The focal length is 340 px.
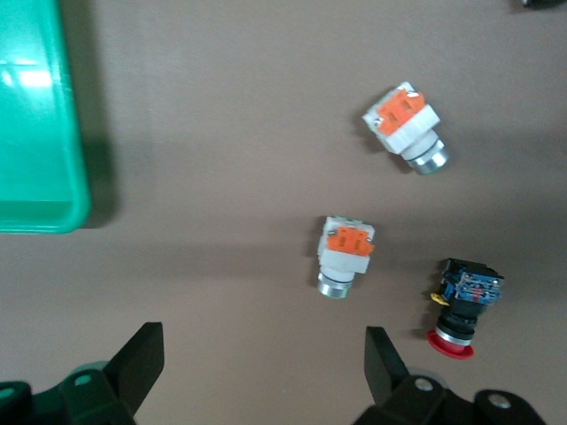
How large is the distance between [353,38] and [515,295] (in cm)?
25.8

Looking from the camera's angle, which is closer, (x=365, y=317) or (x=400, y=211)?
(x=400, y=211)

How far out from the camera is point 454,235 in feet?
0.944

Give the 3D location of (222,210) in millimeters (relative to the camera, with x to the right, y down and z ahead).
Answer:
(-53, -5, 286)

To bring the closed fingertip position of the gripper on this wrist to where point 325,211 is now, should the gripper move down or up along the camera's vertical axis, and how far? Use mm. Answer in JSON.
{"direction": "up", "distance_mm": 66}

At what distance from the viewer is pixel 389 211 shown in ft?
0.927

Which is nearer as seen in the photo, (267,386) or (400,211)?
(400,211)

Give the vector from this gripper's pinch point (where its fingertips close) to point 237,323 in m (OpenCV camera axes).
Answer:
(-0.035, 0.038, 0.155)

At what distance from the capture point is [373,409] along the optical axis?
8.6 cm

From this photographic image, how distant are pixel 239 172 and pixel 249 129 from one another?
1.36 inches

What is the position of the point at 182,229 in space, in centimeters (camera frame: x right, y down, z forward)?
(-8.9, 1.1, 29.2)

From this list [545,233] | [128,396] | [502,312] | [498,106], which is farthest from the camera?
[502,312]

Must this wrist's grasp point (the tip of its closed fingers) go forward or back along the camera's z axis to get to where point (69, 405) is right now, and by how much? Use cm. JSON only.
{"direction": "back", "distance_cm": 7.2}

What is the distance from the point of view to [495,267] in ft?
0.969

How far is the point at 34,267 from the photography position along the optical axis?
30.7cm

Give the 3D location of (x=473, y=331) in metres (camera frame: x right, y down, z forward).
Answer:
(0.158, 0.097, 0.287)

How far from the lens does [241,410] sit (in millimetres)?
349

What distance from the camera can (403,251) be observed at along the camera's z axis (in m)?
0.293

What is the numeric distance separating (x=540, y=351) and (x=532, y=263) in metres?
0.094

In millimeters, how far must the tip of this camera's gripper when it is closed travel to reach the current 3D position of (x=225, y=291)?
152

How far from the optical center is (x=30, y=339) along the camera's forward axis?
330 mm

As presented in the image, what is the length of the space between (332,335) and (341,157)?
165 mm

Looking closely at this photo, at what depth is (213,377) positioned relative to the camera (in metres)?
0.338

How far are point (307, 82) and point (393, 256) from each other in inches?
6.26

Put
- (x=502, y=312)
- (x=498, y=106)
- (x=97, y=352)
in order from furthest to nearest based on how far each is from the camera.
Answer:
(x=97, y=352), (x=502, y=312), (x=498, y=106)

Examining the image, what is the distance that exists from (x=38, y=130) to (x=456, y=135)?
1.068ft
